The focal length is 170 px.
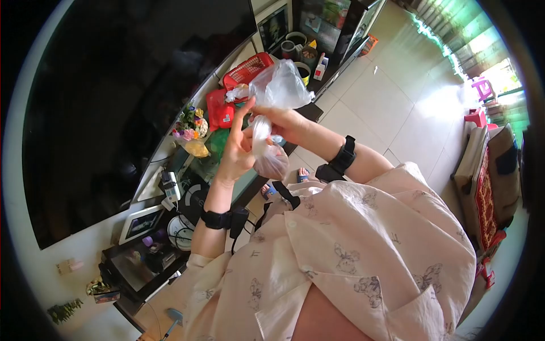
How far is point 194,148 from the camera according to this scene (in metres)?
0.832

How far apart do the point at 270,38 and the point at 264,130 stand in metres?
0.891

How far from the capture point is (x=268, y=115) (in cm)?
34.6

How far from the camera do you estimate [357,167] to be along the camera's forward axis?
31.6cm

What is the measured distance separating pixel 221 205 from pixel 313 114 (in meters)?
0.866

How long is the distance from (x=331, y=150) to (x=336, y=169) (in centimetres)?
4.1

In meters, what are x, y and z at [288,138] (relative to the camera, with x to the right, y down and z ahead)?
(0.045, -0.068, 0.379)

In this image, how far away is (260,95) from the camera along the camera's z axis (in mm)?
359

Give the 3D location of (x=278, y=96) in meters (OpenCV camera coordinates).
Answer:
(0.022, -0.148, 0.333)

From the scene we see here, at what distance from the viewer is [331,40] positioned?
79.8 cm

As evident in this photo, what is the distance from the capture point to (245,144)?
343 mm

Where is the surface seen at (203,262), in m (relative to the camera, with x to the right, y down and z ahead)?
(-0.131, 0.189, 0.297)

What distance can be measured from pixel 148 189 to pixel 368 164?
117.4 cm

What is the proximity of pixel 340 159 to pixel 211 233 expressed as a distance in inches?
11.80

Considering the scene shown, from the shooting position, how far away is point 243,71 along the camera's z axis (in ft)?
2.719

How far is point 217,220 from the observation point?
328 millimetres

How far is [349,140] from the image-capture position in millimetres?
333

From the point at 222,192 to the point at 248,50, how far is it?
0.844m
